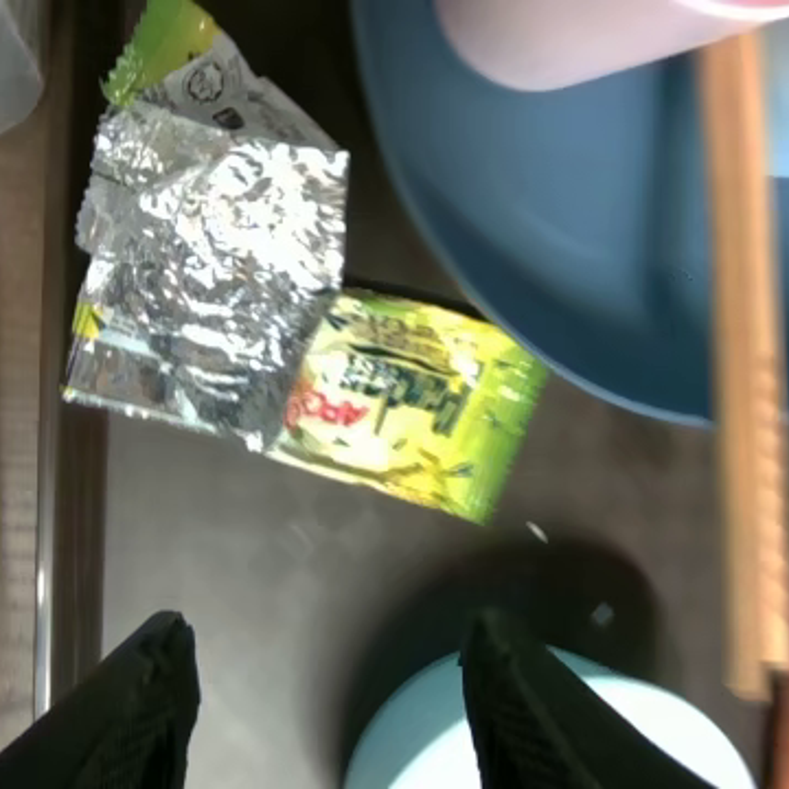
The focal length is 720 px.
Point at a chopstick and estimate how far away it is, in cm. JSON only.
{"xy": [752, 437], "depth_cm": 16.7}
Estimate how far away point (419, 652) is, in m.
0.22
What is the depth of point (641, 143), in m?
0.21
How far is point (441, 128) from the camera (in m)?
0.19
